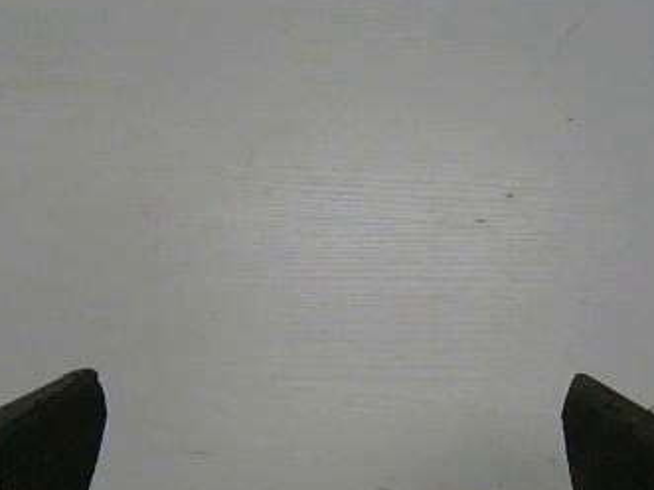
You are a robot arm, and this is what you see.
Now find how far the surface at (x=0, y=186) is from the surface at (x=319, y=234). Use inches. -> 8.5 in
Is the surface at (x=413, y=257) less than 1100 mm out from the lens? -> Yep
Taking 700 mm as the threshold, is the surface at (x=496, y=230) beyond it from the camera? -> Nope
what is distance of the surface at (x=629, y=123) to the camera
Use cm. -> 43.8 cm
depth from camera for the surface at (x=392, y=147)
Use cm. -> 46.4 cm
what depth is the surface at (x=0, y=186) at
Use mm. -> 514 mm
